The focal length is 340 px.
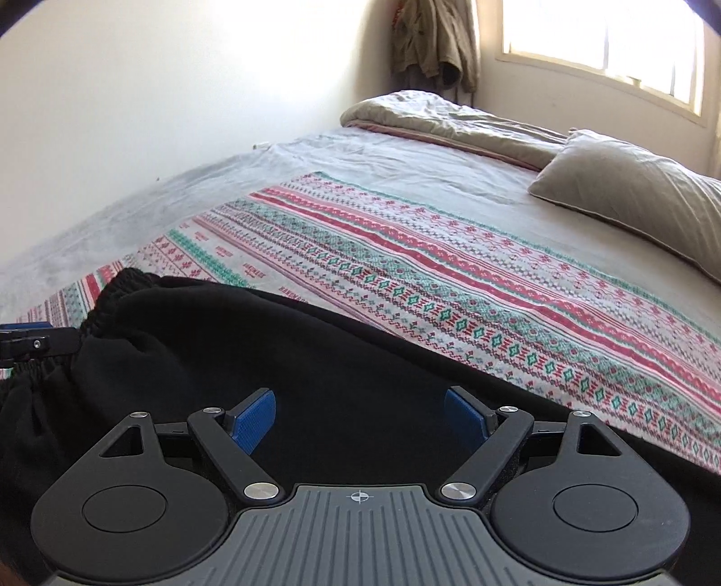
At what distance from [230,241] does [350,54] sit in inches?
69.81

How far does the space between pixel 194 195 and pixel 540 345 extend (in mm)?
551

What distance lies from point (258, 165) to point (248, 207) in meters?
0.225

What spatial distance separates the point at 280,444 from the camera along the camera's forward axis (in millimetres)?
184

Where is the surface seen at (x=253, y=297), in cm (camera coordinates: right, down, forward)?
(-9.0, -1.1, 26.7)

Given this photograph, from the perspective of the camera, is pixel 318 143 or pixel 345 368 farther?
pixel 318 143

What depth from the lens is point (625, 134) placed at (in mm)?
1292

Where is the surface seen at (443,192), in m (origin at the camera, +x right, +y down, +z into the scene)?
(0.130, -0.192, 0.509)

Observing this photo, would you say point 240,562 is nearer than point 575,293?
Yes

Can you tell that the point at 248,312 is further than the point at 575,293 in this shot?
No

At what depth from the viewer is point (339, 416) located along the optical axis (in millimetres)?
198

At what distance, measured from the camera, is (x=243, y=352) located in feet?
0.767

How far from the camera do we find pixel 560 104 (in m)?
1.469

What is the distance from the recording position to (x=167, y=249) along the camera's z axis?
0.372m

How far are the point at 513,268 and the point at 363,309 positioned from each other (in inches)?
6.87

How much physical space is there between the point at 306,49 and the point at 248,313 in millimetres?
1700

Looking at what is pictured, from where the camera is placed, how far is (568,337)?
251 millimetres

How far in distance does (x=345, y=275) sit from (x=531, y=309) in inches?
6.99

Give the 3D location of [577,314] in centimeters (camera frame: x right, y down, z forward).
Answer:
(20.4, 0.3, 27.3)

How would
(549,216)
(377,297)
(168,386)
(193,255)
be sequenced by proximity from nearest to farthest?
(168,386) < (377,297) < (193,255) < (549,216)

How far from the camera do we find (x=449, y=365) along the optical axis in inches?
8.97

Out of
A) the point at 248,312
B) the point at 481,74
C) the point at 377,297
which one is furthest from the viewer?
the point at 481,74

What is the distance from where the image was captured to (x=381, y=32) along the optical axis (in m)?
1.546
